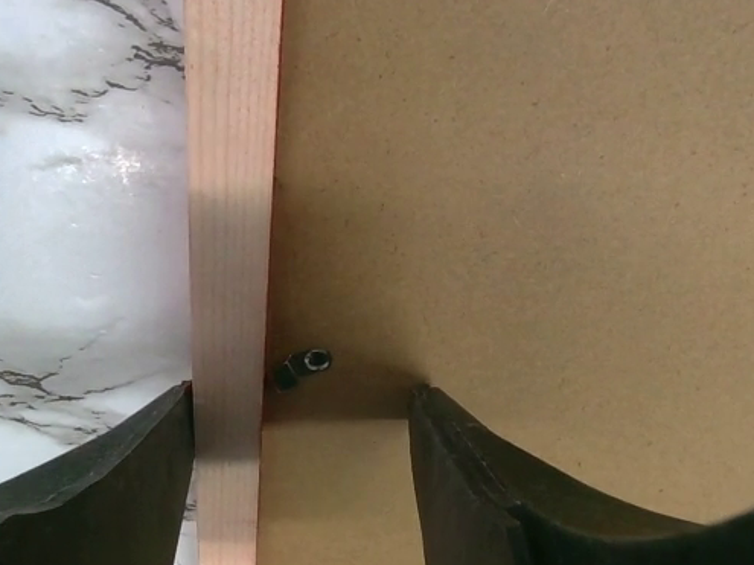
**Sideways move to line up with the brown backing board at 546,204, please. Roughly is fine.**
right: 5 centimetres

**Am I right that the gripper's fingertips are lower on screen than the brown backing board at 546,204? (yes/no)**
yes

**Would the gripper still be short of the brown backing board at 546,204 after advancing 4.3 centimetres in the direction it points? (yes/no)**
no

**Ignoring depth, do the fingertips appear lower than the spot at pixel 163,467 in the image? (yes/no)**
no

